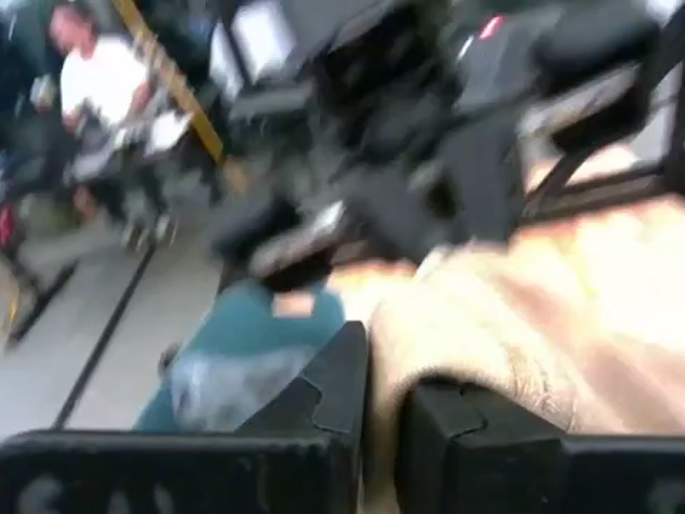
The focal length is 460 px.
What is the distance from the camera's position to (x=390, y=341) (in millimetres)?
91

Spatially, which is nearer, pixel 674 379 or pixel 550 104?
pixel 550 104

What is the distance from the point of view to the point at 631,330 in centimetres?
53.2

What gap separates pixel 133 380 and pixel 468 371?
2318 mm

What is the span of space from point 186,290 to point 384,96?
2.554 meters

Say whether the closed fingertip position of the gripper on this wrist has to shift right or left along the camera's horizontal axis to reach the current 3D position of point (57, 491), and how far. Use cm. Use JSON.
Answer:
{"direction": "left", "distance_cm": 2.9}

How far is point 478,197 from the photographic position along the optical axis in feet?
0.540

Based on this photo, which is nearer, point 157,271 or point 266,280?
point 266,280

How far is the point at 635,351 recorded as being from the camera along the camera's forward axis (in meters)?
0.509

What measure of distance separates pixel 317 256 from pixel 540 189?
1.976 ft

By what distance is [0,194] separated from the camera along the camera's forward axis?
2127mm

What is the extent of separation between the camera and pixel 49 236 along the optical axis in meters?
3.631

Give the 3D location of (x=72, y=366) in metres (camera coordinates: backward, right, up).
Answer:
(-2.323, -1.396, -0.564)

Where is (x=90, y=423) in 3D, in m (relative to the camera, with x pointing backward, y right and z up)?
(-1.952, -1.093, -0.721)

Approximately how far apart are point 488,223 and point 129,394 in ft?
7.263

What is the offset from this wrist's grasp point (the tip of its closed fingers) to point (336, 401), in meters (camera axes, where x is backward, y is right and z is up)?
(0.044, -0.008, -0.001)

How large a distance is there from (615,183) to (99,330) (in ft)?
8.452

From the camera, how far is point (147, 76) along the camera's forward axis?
8.581ft

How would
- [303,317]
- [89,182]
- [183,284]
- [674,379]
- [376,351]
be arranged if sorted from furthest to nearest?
[183,284], [89,182], [303,317], [674,379], [376,351]

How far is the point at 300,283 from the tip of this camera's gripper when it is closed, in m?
0.121

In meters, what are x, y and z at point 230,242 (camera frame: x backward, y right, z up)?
(-0.203, -0.050, 0.007)

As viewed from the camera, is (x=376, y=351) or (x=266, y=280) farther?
(x=266, y=280)

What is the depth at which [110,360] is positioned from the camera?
89.39 inches

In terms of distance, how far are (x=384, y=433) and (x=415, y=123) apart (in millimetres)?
138

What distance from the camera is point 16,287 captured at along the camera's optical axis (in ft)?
10.691

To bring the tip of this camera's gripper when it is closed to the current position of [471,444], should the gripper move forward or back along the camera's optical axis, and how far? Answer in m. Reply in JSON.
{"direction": "back", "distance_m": 0.054}

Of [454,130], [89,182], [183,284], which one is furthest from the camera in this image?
[183,284]
